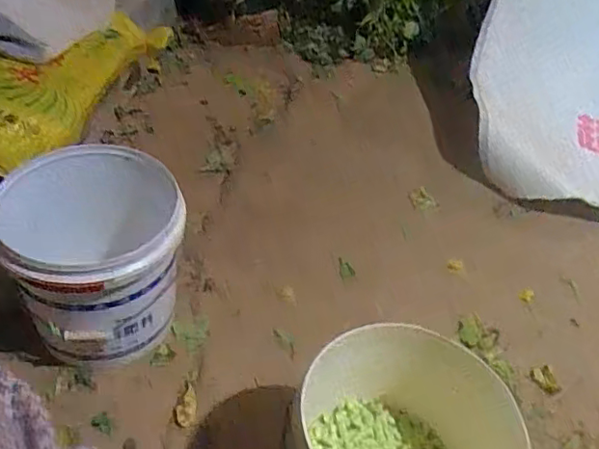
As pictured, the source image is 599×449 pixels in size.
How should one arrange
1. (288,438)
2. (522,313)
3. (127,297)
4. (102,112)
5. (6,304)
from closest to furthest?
(288,438)
(127,297)
(6,304)
(522,313)
(102,112)

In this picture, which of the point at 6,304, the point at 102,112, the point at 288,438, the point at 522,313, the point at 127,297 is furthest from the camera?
the point at 102,112

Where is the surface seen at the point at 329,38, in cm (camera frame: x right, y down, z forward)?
(9.0, -56.5, 176.0)

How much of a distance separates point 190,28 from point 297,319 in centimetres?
91.8

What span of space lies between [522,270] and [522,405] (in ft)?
1.060

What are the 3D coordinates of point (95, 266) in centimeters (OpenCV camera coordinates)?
(-25.3, 5.2, 70.6)

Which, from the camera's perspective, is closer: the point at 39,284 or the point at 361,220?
the point at 39,284

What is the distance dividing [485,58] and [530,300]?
624 mm

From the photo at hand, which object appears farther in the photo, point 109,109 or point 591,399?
point 109,109

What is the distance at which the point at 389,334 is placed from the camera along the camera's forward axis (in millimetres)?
713

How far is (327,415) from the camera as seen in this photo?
2.526ft

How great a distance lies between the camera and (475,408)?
809mm

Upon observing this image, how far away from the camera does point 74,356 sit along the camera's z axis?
2.707ft

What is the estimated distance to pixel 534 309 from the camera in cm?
107.6

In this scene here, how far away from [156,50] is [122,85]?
12.7 centimetres

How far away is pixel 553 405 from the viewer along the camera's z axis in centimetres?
92.2

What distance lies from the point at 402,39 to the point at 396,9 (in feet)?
0.297

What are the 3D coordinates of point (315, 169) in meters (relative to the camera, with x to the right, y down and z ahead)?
(0.036, -0.124, 1.293)

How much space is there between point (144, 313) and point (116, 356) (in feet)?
0.289

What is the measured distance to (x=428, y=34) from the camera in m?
1.805

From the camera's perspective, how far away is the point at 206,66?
1.462 meters

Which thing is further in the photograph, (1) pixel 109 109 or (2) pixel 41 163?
(1) pixel 109 109

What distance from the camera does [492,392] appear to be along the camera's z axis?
80.7 centimetres
